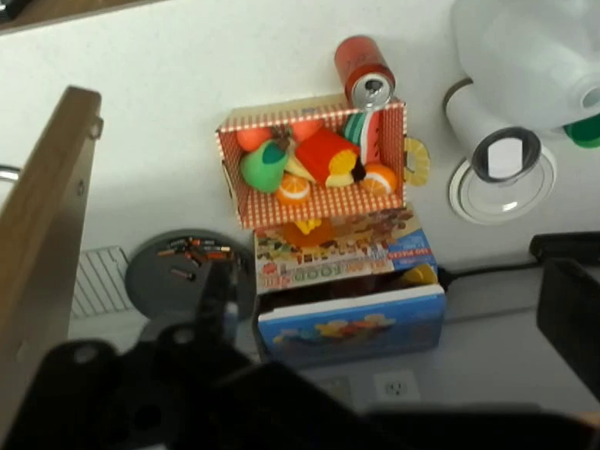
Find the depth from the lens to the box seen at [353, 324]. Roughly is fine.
89 centimetres
